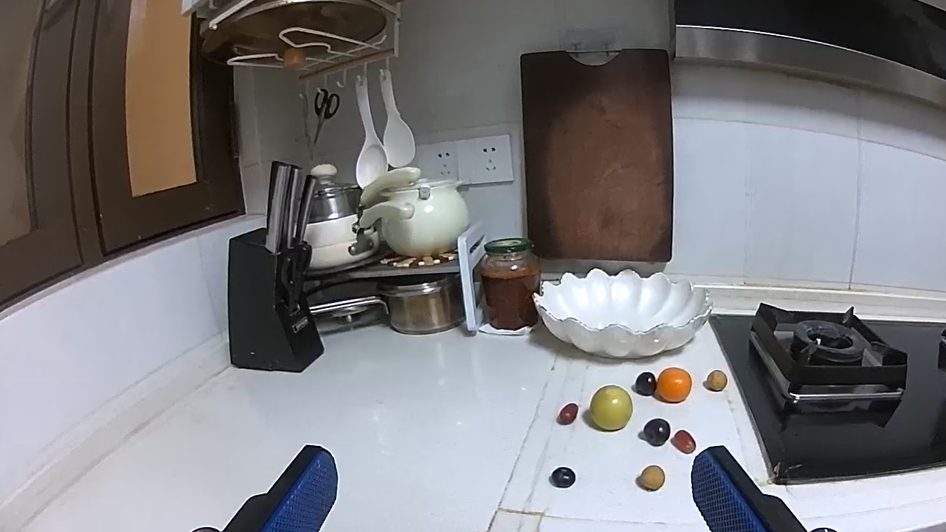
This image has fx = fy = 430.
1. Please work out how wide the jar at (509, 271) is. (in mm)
96 mm
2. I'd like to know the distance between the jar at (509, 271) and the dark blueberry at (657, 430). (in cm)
37.0 cm
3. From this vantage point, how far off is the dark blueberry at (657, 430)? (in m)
0.416 m
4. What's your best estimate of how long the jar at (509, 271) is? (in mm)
152 mm
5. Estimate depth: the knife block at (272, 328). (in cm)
60.8 cm
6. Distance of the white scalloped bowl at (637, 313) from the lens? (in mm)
747 mm
